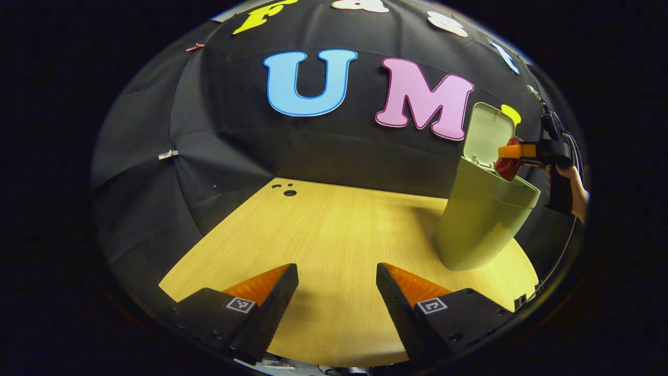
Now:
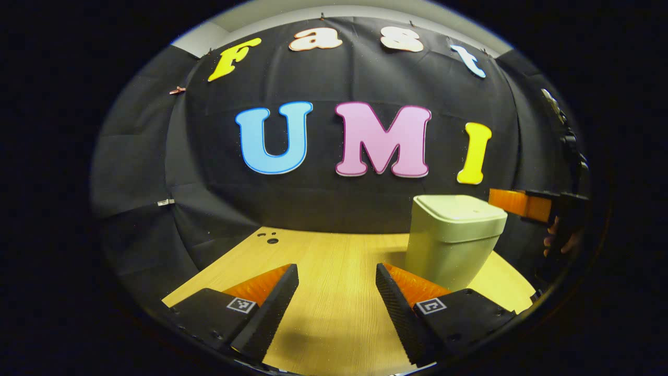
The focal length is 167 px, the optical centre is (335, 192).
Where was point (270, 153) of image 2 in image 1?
[301, 94]
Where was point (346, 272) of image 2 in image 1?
[378, 230]
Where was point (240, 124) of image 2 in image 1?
[269, 66]
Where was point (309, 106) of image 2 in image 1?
[353, 54]
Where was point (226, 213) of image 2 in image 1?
[237, 163]
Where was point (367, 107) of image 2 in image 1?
[414, 66]
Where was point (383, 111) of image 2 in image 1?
[430, 74]
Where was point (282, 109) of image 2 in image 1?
[322, 54]
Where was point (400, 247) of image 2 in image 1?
[425, 210]
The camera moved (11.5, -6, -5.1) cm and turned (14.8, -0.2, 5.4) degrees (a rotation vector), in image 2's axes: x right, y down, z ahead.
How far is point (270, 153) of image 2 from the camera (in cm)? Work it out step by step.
Same point in image 1: (301, 94)
Lens distortion: too large to triangulate
Depth ≈ 62.0 cm
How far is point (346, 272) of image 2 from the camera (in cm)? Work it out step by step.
Same point in image 1: (378, 230)
Lens distortion: too large to triangulate
Depth ≈ 49.3 cm
